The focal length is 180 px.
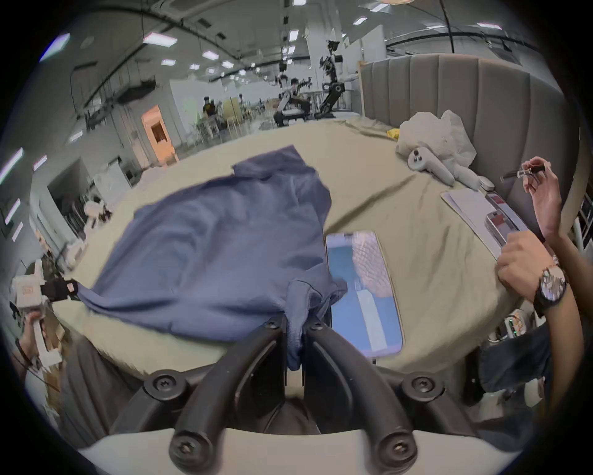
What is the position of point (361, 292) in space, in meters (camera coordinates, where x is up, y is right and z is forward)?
(-0.065, 0.077, 0.193)

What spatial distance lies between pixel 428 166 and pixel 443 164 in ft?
0.16

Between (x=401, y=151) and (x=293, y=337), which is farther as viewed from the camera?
(x=401, y=151)

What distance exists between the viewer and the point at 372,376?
4.8 centimetres

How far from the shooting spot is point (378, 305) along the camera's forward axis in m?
0.18

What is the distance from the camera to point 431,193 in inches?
11.50

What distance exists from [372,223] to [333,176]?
0.640ft

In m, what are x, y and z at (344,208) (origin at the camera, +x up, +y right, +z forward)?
(0.053, 0.087, 0.311)

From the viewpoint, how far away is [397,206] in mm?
288

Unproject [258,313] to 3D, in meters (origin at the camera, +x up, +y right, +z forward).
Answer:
(-0.071, -0.035, 0.153)

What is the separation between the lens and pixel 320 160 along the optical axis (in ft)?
1.66

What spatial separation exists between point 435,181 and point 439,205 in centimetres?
9.9

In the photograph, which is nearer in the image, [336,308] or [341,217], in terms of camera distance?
[336,308]

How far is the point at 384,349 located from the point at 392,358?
0.043 ft

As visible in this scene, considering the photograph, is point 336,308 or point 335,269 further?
point 335,269

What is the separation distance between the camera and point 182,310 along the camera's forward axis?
0.17 m

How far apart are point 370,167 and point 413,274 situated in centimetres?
32.6

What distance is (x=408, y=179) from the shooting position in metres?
0.34

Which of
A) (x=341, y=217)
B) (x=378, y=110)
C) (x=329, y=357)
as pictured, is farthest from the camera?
(x=378, y=110)

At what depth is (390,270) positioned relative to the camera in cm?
20.6

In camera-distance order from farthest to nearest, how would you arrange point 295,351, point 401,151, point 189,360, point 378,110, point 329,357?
point 378,110 > point 401,151 > point 189,360 > point 295,351 > point 329,357

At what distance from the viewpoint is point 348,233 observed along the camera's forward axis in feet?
0.85

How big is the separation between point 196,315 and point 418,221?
1.142 ft
